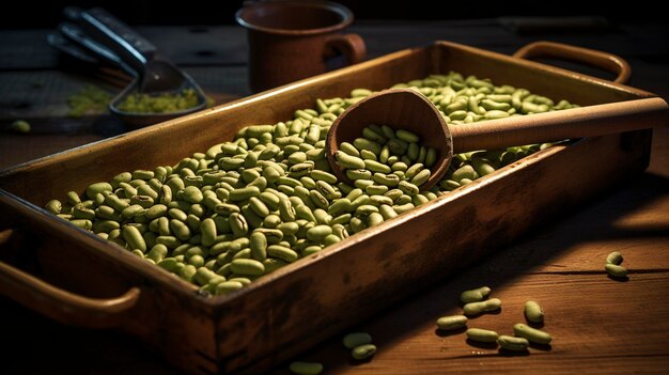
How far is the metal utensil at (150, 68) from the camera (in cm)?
82.3
